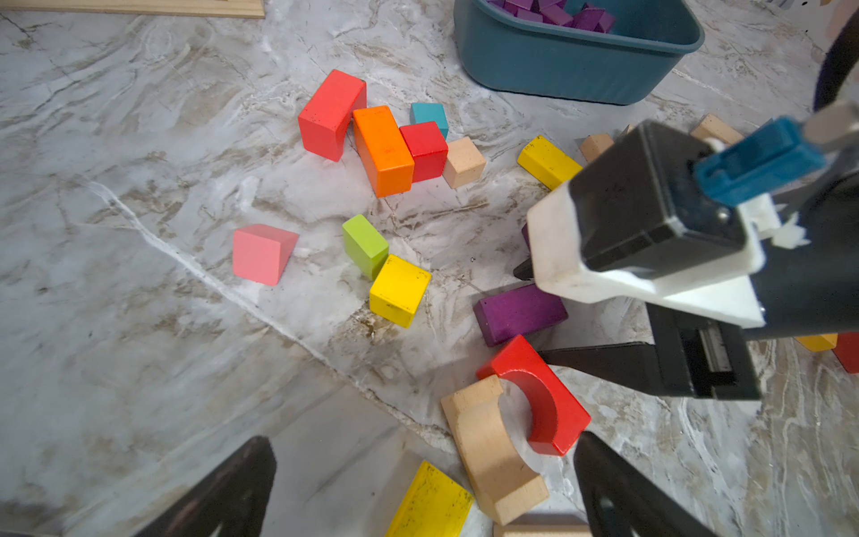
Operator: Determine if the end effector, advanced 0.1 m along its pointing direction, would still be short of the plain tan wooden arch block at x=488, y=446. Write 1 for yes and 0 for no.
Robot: 0
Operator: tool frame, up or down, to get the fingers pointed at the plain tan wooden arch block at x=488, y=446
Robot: down
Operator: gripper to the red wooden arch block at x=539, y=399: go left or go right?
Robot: right
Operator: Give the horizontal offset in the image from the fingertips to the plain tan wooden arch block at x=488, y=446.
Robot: 0.036 m to the right
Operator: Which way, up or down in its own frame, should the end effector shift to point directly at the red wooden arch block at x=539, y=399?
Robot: down
